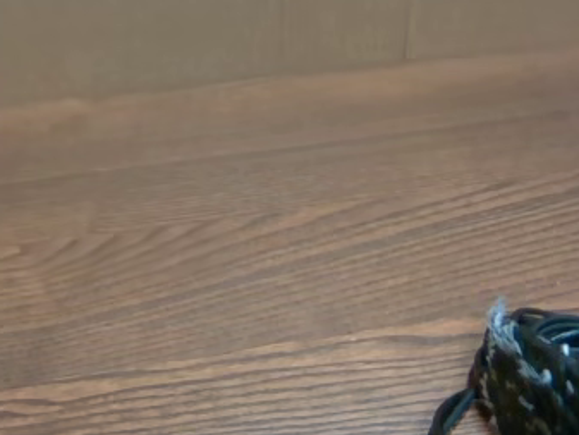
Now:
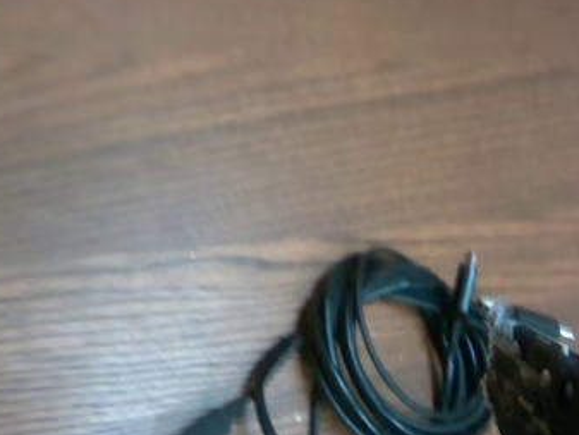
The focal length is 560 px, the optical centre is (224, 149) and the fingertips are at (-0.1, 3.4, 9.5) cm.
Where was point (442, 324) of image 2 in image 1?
out of view
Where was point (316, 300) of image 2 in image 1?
[480, 362]
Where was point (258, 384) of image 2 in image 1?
[440, 429]
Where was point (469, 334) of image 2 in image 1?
out of view
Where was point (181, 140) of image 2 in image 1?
[325, 258]
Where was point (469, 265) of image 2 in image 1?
out of view
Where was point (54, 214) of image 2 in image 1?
[228, 318]
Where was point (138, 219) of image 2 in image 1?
[298, 316]
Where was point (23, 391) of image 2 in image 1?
out of view
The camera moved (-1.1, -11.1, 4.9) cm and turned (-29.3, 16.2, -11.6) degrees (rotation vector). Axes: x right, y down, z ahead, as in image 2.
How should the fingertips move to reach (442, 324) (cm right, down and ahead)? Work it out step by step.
Match in image 1: out of view, so can't triangulate
Depth by eye ≈ 28.5 cm
Right of the camera = (x − centre x) × depth / focal length = (442 − 224) × 28.5 / 560 = 11.1 cm
Down from the camera = (y − centre y) × depth / focal length = (324 − 149) × 28.5 / 560 = 8.9 cm
From the fingertips = (right, down, depth) − fingertips = (11.1, 8.9, 28.5) − (-0.1, 3.4, 9.5) = (11.2, 5.5, 19.0) cm
Between the fingers? no
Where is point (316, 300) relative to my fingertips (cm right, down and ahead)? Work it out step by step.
Match in image 1: (480, 362)
Lens distortion: small
Without the rotation = (480, 362) rotated by (29.3, -16.2, 11.6) degrees = (281, 87)
Shift in y = 87 − 300 = -213 px
Pixels from centre = 87 − 149 = -62 px
Depth = (focal length × move down − pixels from centre × move ahead) / shift = (560 × (-11.1) − (-62) × 4.9) / (-213) = (-6216 − (-303.8)) / (-213) = -5912.2 / (-213) = 27.8 cm
Right of the camera = (x − centre x) × depth / focal length = (316 − 224) × 27.8 / 560 = 4.6 cm
Down from the camera = (y − centre y) × depth / focal length = (300 − 149) × 27.8 / 560 = 7.5 cm
From the fingertips = (right, down, depth) − fingertips = (4.6, 7.5, 27.8) − (-0.1, 3.4, 9.5) = (4.7, 4.1, 18.3) cm
Between the fingers? no
